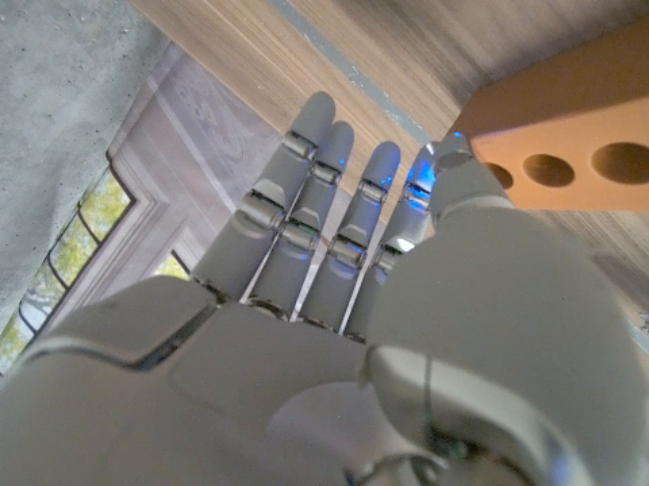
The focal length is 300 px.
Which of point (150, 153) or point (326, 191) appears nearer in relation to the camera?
point (326, 191)

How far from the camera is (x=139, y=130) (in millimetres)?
448

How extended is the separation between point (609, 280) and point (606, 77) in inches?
7.75

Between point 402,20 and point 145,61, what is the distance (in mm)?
556

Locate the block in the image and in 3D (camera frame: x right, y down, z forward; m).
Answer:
[609, 141], at (0.101, -0.033, 0.106)

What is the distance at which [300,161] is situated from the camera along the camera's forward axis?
12.3 centimetres

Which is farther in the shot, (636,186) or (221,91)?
(221,91)

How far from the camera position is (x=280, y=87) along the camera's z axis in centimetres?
33.2

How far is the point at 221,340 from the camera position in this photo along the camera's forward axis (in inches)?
2.48

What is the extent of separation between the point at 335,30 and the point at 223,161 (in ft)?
0.970

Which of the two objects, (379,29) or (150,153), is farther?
(150,153)

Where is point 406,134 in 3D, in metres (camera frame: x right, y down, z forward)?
(0.068, -0.083, 0.252)

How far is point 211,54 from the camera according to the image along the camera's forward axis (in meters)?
0.385

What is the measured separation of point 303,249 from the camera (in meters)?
0.119

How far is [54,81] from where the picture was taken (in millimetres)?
431

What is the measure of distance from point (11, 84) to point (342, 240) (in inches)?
19.82

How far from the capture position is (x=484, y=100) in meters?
0.156

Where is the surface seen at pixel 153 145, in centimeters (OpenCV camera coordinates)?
(-24.9, -13.1, 44.8)
